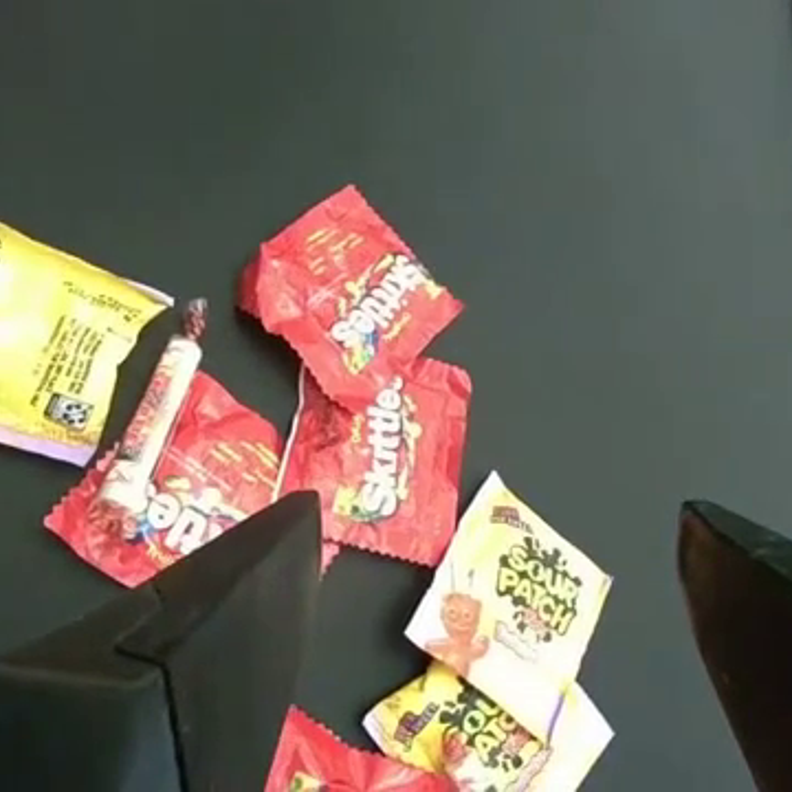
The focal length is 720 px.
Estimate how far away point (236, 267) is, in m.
0.27
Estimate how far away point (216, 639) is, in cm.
7.0
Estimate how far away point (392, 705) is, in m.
0.25
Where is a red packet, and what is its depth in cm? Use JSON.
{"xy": [339, 293], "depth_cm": 27.8}
